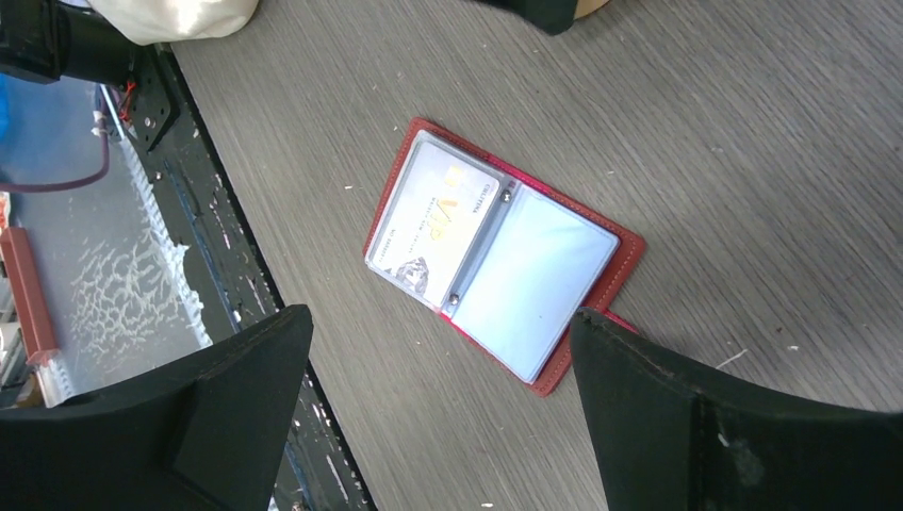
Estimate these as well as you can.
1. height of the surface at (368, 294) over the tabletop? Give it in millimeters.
0
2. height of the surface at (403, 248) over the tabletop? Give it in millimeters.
18
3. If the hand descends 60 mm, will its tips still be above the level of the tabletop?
Yes.
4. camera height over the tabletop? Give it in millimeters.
247
